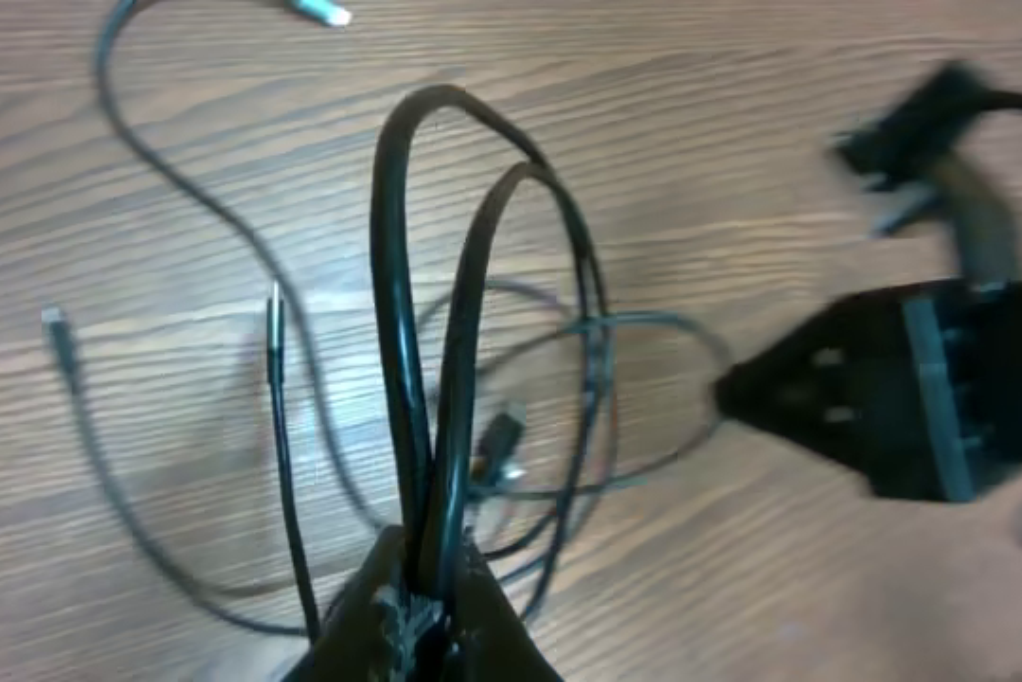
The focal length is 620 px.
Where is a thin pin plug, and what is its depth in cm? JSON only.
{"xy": [59, 332], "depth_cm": 28.7}
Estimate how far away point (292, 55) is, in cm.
33.9
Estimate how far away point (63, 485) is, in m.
0.278
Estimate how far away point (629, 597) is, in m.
0.349
